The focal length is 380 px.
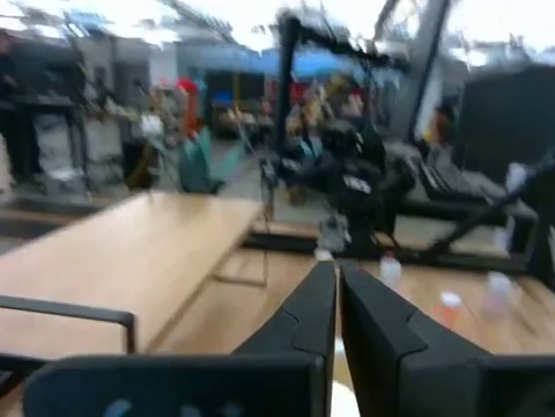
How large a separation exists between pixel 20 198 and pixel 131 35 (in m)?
1.512

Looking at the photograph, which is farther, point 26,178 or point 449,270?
point 26,178

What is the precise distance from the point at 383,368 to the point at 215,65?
3297mm

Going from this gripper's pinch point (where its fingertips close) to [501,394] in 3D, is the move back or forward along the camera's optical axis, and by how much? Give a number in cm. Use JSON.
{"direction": "back", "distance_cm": 7.4}

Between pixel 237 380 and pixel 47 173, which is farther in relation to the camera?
pixel 47 173

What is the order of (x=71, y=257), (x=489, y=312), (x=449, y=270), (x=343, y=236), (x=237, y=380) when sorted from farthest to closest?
(x=343, y=236)
(x=449, y=270)
(x=489, y=312)
(x=71, y=257)
(x=237, y=380)

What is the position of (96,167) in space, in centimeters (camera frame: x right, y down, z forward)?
(-156.3, -35.6, 335.8)

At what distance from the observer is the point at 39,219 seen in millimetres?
2566

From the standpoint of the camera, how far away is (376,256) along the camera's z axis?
25.66 inches

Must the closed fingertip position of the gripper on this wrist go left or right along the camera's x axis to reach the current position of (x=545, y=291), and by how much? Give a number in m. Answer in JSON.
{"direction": "right", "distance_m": 0.415}

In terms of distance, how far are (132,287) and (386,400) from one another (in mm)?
299

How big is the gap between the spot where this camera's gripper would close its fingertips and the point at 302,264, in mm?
489

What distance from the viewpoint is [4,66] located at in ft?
9.611

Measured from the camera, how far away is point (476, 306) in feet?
1.677

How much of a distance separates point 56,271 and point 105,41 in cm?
331.2

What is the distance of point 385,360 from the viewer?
6.3 cm

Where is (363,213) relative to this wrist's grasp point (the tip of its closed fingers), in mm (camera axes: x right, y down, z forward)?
(144, -10, 582)

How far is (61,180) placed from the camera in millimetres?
3277

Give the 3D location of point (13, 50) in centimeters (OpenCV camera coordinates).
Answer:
(-197.3, -118.3, 293.8)

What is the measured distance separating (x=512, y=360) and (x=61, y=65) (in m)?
3.702

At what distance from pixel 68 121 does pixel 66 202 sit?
0.779 meters

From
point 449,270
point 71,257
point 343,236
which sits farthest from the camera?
point 343,236

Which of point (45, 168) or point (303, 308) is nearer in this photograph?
point (303, 308)

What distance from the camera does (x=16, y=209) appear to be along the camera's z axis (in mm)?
2698

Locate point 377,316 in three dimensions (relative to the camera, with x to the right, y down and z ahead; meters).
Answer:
(0.019, 0.021, 0.070)

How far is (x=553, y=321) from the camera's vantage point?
19.19 inches

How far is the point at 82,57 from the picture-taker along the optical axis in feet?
10.278
